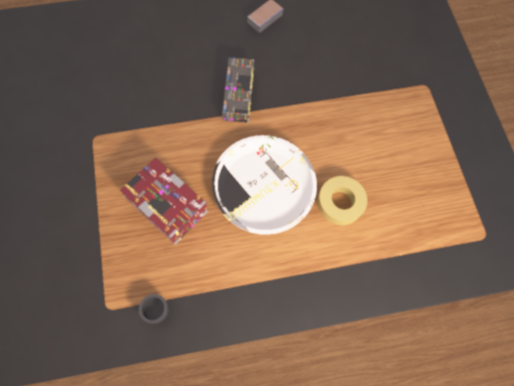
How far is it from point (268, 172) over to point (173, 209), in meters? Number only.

0.145

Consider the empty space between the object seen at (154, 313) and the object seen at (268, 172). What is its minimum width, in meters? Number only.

0.127

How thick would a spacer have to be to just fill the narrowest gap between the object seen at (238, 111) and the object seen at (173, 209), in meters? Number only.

0.116

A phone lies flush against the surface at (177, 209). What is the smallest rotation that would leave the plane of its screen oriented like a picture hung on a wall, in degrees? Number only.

90

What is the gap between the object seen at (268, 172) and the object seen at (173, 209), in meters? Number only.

0.013

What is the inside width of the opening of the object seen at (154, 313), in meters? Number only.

0.027

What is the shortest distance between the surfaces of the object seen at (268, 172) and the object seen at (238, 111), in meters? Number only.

0.033

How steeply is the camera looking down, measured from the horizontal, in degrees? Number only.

70

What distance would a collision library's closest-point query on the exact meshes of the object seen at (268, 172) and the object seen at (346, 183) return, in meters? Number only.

0.006

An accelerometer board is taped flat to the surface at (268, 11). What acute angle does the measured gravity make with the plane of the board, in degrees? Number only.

89

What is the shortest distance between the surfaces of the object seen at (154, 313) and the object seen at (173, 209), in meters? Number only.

0.068

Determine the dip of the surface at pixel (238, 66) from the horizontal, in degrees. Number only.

0

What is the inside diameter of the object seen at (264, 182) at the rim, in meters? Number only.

0.133

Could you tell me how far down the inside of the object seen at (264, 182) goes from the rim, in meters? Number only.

0.015

